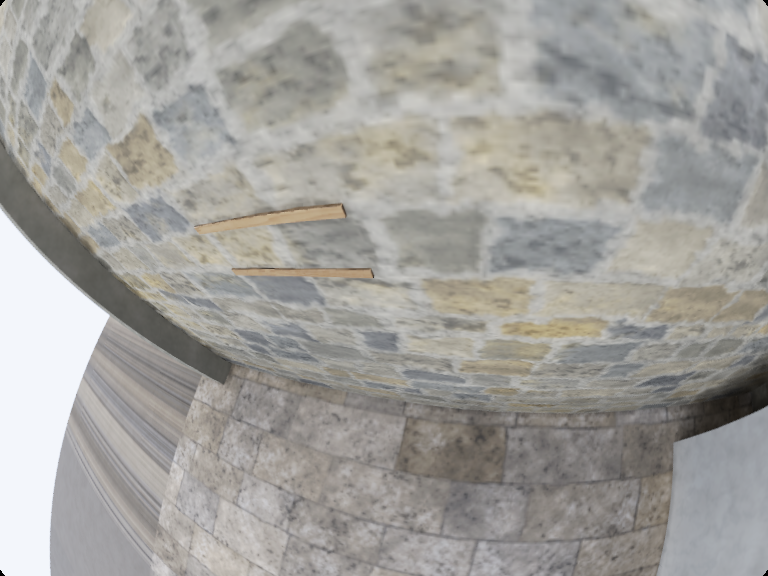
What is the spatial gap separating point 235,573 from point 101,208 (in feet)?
11.041

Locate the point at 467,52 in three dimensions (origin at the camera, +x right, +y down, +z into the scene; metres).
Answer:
(0.131, -0.370, 0.331)

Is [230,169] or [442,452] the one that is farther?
[442,452]

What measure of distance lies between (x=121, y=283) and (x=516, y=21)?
9.667ft

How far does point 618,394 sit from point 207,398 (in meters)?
4.126

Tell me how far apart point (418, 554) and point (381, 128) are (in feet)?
8.775

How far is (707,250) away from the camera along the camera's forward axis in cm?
41.8

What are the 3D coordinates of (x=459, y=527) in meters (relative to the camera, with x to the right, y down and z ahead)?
(0.594, 1.885, 1.652)

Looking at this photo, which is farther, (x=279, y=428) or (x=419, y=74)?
(x=279, y=428)

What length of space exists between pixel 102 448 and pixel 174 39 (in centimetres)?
614.4

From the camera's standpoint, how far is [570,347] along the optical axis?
3.277 feet

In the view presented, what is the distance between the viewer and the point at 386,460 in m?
2.141

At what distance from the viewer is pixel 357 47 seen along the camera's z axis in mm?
352

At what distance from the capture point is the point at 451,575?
55.03 inches

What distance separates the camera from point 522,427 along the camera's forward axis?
2.006 meters

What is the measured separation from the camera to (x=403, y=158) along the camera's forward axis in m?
0.535

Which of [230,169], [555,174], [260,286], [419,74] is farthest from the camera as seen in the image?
[260,286]

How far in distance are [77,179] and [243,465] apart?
2.855 metres

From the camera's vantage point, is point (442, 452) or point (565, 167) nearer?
point (565, 167)

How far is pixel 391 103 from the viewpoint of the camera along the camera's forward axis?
1.426 ft

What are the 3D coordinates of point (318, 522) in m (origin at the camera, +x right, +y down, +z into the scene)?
(-0.577, 2.065, 1.891)

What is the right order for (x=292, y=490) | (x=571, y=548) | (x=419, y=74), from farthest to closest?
1. (x=292, y=490)
2. (x=571, y=548)
3. (x=419, y=74)

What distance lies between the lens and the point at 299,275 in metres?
0.972
